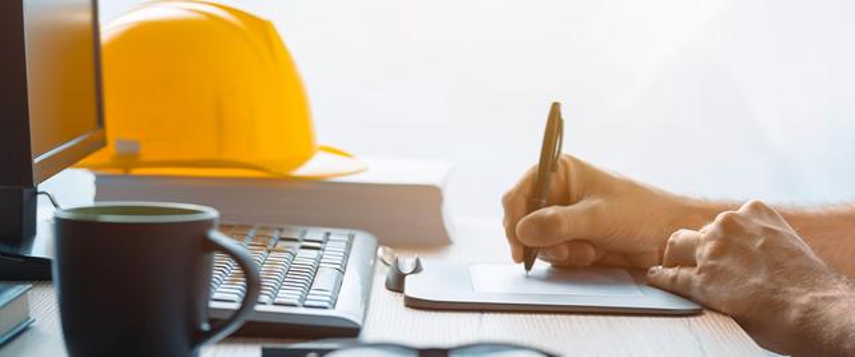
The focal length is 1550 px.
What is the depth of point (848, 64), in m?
1.860
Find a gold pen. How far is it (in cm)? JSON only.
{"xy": [545, 173], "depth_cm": 121.4}
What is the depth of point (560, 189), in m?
1.283
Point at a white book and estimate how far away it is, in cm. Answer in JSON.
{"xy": [311, 202], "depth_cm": 139.3}
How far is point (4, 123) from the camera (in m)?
1.018
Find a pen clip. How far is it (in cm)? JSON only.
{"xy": [559, 145], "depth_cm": 122.8}
